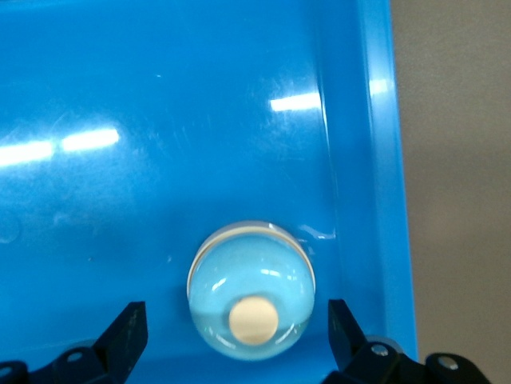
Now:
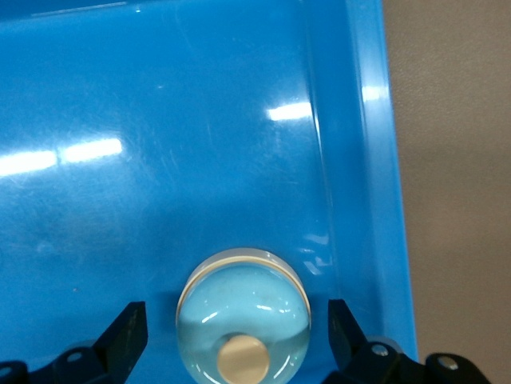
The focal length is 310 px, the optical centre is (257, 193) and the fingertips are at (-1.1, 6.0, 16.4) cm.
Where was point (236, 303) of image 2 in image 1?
[246, 269]
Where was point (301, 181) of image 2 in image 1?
[308, 169]
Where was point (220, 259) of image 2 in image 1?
[229, 230]
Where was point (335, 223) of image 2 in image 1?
[340, 216]
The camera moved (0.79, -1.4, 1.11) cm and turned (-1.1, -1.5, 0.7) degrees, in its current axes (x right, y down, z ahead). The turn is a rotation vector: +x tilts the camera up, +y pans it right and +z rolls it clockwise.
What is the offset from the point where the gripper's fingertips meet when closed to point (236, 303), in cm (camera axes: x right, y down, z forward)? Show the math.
Same point in image 1: (246, 269)
Lens distortion: small
Without the rotation = (246, 269) rotated by (1.1, 1.5, -0.7) degrees = (255, 263)
Parallax in y = 263 - 303 = -40 px
Pixels from centre = 263 - 193 = 70 px
Depth = (focal length * move down - pixels from centre * move ahead) / parallax = (310 * (-1.4) - 70 * 1.11) / (-40) = (-434 - 77.7) / (-40) = -511.7 / (-40) = 12.8 cm
Right of the camera = (x - centre x) * depth / focal length = (236 - 257) * 12.8 / 310 = -0.9 cm
Down from the camera = (y - centre y) * depth / focal length = (303 - 193) * 12.8 / 310 = 4.5 cm
From the fingertips = (right, down, depth) - fingertips = (-0.9, 4.5, 12.8) - (-1.1, 6.0, 16.4) = (0.2, -1.5, -3.6) cm
Is that point where the fingertips would close? no
